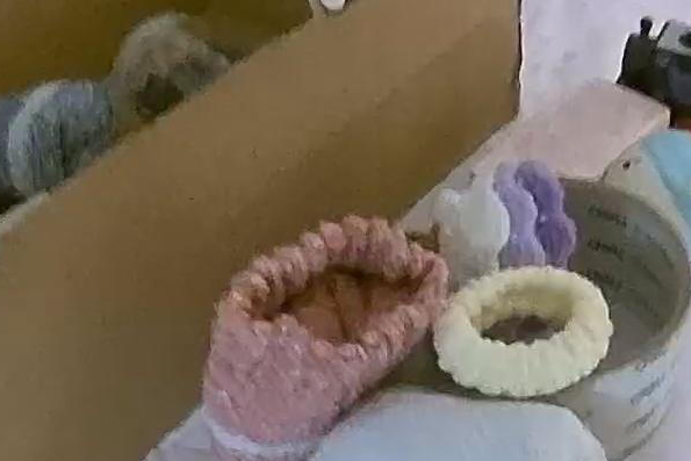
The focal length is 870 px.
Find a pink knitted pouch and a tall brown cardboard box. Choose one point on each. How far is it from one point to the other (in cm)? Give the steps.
Pink knitted pouch: at (328, 310), depth ≈ 22.1 cm
Tall brown cardboard box: at (5, 405), depth ≈ 21.1 cm
Offset in the image plane ≈ 9.2 cm
Depth offset = 22.1 - 21.1 = 1.0 cm
Straight-line distance = √(offset in the image plane² + depth offset²) = √(9.2² + 1.0²) = 9.3 cm
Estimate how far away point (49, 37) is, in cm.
39.1
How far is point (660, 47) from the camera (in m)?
0.323
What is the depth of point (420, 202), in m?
0.341
